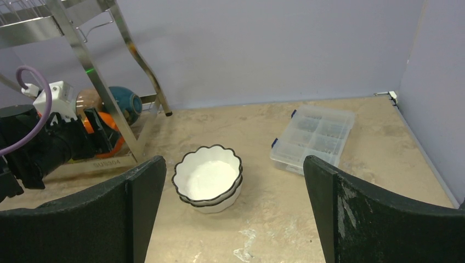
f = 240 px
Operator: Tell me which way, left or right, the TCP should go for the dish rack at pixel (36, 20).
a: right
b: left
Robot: b
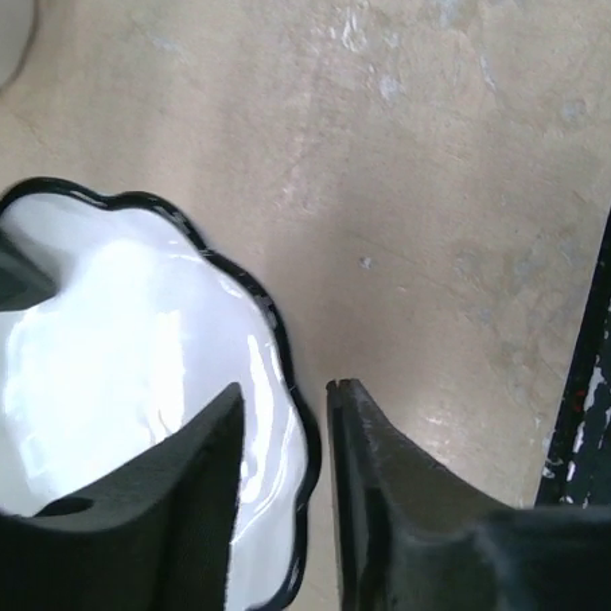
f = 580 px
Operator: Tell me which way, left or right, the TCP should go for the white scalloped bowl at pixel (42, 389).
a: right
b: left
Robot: b
